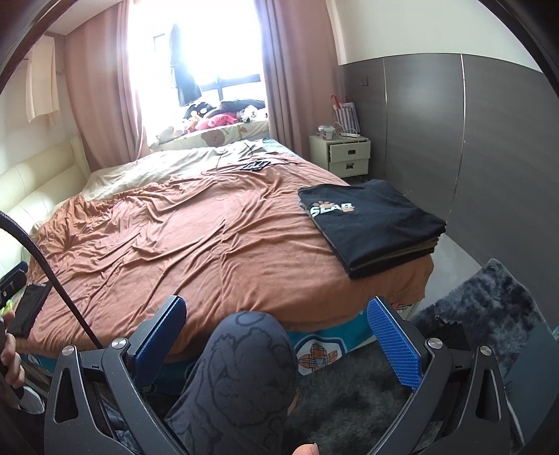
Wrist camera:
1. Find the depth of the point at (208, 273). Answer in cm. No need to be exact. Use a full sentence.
From the viewpoint of this photo, the point at (208, 273) is 47 cm away.
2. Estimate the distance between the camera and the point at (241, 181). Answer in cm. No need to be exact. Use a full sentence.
Along the camera's viewing axis, the point at (241, 181) is 90 cm out.
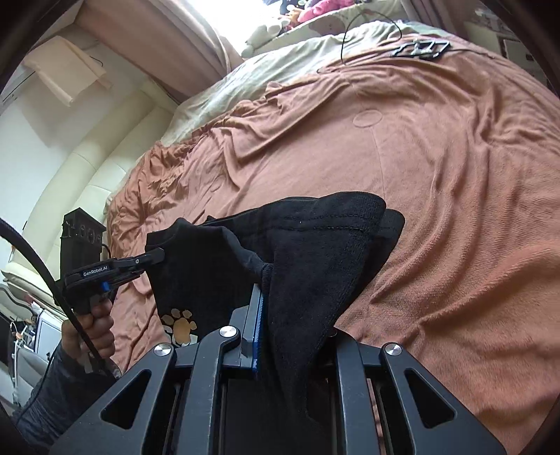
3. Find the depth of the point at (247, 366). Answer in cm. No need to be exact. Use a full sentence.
From the viewpoint of this photo, the point at (247, 366) is 7 cm away.
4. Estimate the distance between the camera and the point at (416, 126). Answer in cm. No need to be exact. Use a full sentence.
Along the camera's viewing axis, the point at (416, 126) is 29 cm out.
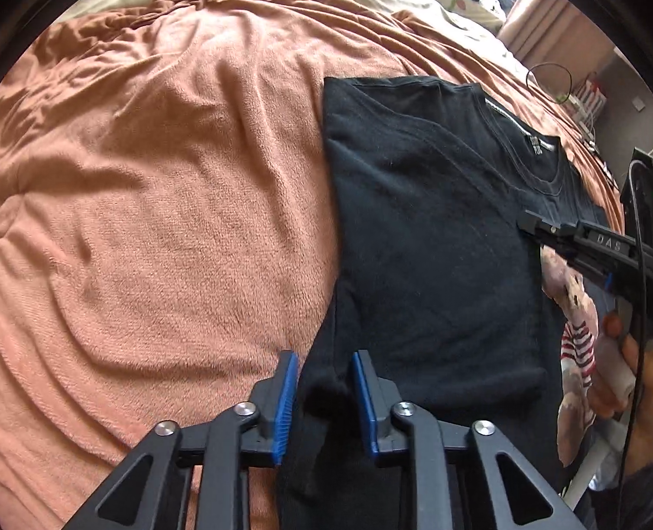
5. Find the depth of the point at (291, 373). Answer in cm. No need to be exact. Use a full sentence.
From the viewpoint of this photo, the point at (291, 373) is 10 cm away.
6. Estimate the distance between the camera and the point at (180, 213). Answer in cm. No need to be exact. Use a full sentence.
Along the camera's viewing axis, the point at (180, 213) is 13 cm out.
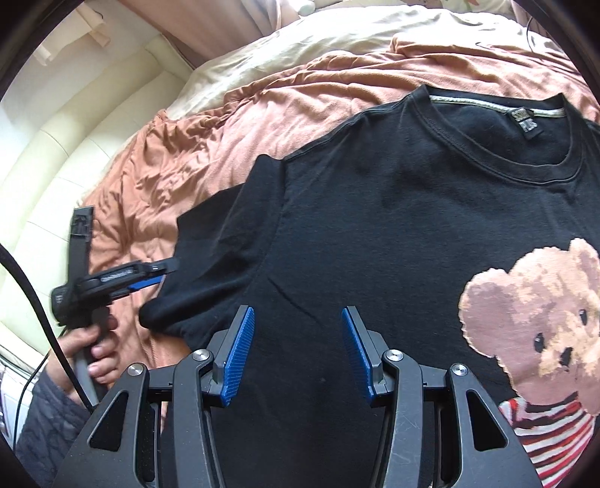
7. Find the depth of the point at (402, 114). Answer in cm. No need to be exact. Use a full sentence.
From the viewpoint of this photo, the point at (402, 114) is 18 cm away.
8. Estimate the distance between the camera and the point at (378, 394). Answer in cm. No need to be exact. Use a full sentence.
Along the camera's viewing axis, the point at (378, 394) is 6 cm out.
